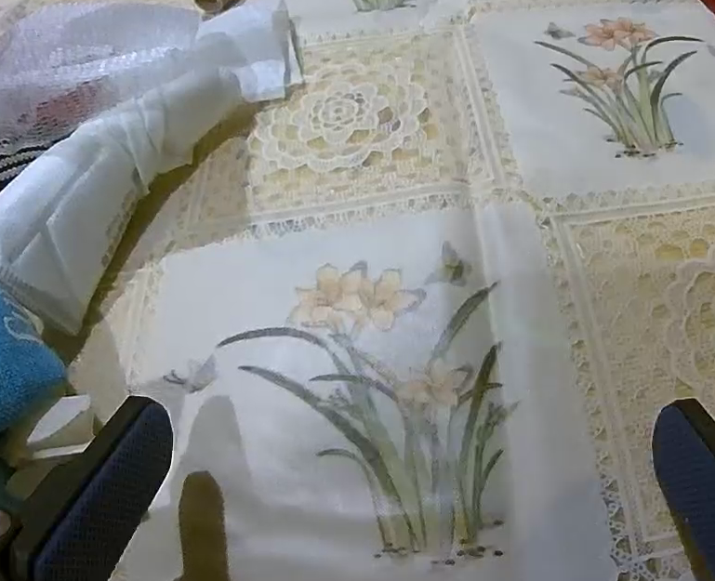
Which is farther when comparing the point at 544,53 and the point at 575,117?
the point at 544,53

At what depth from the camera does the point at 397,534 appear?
11.1 cm

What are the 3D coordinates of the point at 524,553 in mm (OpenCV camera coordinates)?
(32, 53, 103)

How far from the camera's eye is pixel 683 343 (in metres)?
0.119

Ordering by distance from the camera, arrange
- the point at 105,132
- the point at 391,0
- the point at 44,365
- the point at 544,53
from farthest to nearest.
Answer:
the point at 391,0
the point at 544,53
the point at 105,132
the point at 44,365

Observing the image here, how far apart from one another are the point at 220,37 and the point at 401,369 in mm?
135

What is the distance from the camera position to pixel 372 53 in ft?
0.661

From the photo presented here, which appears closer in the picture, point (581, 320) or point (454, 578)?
point (454, 578)

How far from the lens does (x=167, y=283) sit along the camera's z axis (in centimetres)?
15.9

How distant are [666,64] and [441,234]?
11.1 cm

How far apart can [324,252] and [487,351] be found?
0.052 metres

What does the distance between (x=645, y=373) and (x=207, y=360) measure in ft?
0.348

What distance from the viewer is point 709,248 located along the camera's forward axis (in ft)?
0.427

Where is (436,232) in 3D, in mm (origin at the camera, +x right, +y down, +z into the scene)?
(21, -15, 151)

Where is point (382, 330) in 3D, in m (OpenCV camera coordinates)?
(0.006, 0.010, 0.138)

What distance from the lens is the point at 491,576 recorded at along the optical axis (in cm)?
10.2

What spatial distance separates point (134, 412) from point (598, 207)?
4.91 inches

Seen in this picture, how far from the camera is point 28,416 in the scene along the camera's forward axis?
12.2cm

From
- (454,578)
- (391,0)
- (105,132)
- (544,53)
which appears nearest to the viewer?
(454,578)

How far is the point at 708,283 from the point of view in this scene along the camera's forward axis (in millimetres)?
125

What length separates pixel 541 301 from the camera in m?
0.133

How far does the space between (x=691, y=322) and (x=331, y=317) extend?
0.291 feet

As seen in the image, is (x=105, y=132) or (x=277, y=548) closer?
(x=277, y=548)
